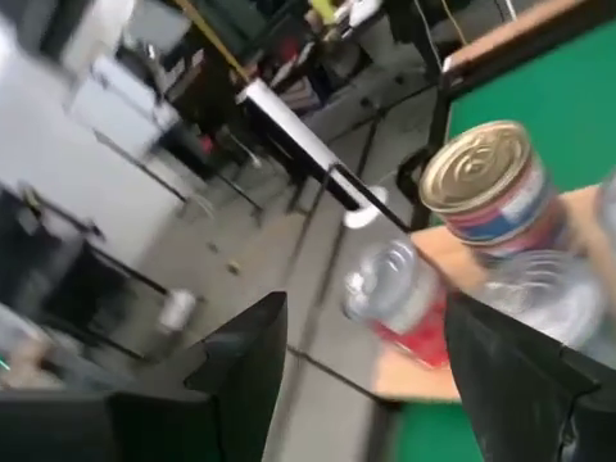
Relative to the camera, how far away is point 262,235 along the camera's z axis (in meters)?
3.130

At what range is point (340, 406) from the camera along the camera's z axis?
1580 mm

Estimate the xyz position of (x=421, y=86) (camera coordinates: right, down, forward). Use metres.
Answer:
(0.763, -0.967, 2.748)

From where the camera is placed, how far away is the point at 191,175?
465.7 centimetres

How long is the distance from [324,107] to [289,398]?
2.589 m

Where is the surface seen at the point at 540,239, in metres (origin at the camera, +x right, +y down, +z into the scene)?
(0.164, 0.006, 0.283)

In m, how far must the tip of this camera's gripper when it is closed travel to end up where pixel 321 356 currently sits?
1.798

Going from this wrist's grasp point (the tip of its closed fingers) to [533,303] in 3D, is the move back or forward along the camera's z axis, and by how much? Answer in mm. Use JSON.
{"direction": "forward", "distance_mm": 154}

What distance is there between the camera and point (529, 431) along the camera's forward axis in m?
0.066

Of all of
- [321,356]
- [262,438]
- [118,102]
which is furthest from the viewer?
[118,102]

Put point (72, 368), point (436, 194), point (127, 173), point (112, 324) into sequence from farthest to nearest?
point (127, 173) > point (112, 324) > point (72, 368) > point (436, 194)

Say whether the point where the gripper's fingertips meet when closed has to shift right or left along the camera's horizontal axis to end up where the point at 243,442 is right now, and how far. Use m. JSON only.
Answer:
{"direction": "left", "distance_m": 0.027}

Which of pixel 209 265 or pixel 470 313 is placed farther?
pixel 209 265

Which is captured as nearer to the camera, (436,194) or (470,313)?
(470,313)

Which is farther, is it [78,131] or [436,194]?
[78,131]

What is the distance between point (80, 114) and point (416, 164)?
4.134m

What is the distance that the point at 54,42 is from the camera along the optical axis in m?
3.691

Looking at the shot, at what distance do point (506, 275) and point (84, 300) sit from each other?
3485 mm

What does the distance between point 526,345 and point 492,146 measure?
25.3 cm

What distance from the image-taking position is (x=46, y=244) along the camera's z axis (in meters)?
2.966

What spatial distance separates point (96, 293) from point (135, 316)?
0.532 m

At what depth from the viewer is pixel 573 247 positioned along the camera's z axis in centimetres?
29.3

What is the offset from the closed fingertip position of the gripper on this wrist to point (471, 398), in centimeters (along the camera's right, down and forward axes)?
(1.9, 1.6, -2.1)

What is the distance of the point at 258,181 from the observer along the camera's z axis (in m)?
3.977

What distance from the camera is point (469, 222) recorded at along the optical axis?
0.284 m

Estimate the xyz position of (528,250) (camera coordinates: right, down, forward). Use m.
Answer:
(0.159, 0.014, 0.289)

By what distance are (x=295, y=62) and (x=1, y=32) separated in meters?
3.094
